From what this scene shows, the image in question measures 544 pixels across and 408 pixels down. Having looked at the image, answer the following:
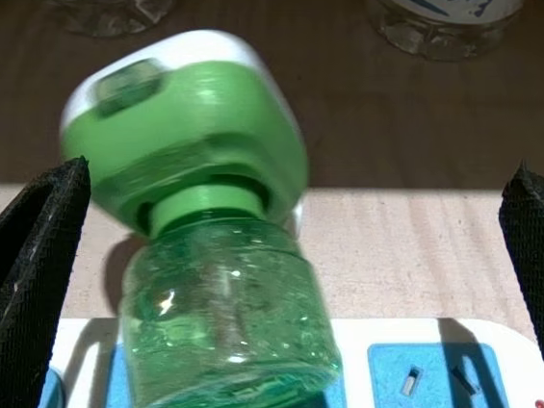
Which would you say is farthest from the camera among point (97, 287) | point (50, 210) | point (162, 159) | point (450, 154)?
point (450, 154)

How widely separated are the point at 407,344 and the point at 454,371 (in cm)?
1.3

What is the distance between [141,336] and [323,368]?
0.129ft

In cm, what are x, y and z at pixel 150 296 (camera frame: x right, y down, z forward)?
(-2.6, 2.0, 13.5)

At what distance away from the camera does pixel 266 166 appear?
0.152 meters

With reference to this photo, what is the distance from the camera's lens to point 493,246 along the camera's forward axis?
0.731ft

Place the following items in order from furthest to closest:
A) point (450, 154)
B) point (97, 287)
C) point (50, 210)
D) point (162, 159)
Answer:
point (450, 154) > point (97, 287) > point (162, 159) > point (50, 210)

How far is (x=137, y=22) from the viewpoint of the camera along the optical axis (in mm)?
274

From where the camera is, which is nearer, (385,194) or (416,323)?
(416,323)

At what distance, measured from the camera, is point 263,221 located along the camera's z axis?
0.478 ft

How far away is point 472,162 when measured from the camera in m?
0.248

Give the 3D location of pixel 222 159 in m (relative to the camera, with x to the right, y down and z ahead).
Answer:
(-0.012, -0.010, 0.145)

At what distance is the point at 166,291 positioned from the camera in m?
0.134

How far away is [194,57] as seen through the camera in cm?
14.5

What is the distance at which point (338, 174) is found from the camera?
238 millimetres

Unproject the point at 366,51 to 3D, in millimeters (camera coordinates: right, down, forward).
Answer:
(43, -70, 286)

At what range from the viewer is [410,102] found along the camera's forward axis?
267mm

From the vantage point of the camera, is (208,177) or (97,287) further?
(97,287)

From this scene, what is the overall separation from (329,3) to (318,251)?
14.7 cm

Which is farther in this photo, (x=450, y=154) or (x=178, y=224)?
(x=450, y=154)

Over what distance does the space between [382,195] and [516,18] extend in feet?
0.458

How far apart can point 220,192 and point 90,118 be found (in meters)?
0.036

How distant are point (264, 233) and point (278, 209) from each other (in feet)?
0.069
